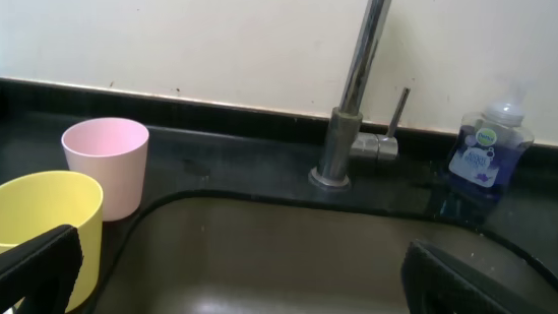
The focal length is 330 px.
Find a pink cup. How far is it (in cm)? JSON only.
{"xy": [104, 141], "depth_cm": 34.6}
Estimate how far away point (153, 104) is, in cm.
49.8
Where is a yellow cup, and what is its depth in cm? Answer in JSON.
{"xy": [45, 200], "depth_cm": 25.5}
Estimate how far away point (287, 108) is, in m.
0.51
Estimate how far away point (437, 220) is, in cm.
39.8
